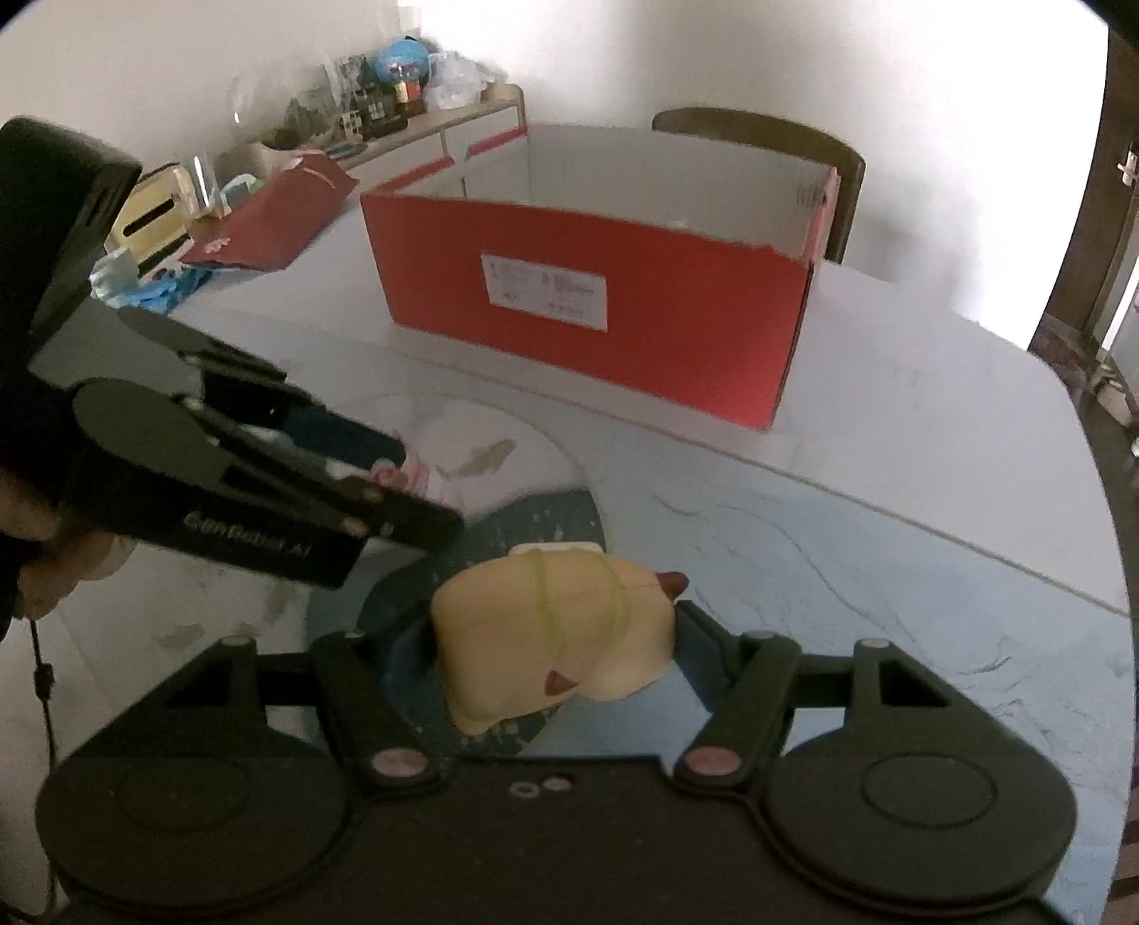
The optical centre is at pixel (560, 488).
Find the beige soft toy in the camera frame (x right, y down, z forward) and report its coordinates in mm.
Answer: [-4, 33, 118]
